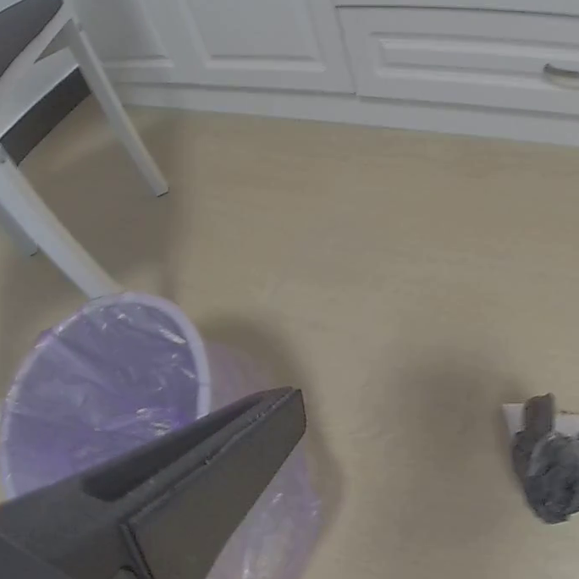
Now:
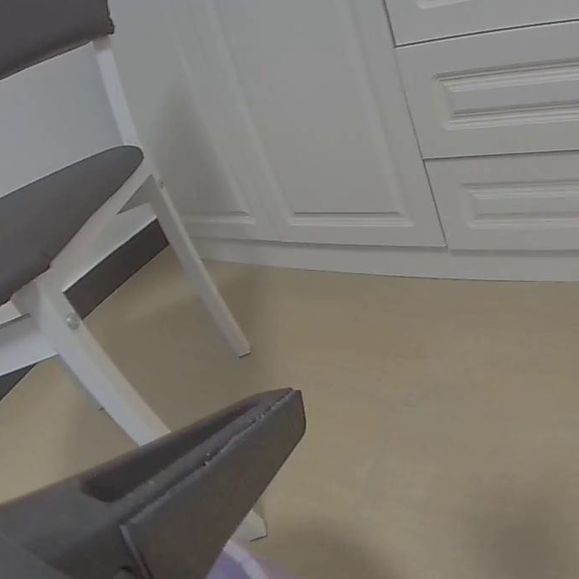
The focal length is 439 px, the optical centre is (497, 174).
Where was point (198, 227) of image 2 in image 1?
[118, 72]
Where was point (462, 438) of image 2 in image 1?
[353, 266]
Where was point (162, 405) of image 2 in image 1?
[93, 243]
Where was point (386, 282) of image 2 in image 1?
[299, 125]
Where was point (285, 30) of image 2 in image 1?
out of view
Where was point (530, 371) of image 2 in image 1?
[420, 211]
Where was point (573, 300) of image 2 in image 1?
[470, 151]
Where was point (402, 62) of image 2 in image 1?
out of view
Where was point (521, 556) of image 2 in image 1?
[393, 370]
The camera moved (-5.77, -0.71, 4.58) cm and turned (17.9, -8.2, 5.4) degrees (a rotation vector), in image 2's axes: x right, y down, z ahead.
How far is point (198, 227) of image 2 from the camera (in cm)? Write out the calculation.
Match in image 1: (118, 72)
Lens distortion: too large to triangulate
Estimated depth: about 95.9 cm
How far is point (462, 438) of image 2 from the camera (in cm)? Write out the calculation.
Match in image 1: (353, 266)
Lens distortion: too large to triangulate
Estimated depth: about 52.6 cm
